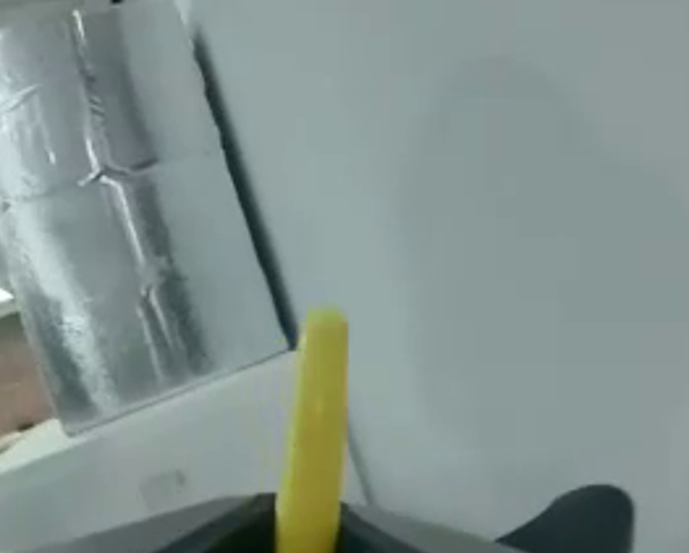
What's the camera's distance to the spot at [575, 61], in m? 0.210 metres, roughly.
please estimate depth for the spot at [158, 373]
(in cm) Maybe 50.9 centimetres.
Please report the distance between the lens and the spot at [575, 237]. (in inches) Maybe 9.4 inches.
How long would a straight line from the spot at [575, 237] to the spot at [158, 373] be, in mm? It comes to 516 millimetres.
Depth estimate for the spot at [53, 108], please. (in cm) 51.0 centimetres or so.
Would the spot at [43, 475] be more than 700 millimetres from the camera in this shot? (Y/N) N
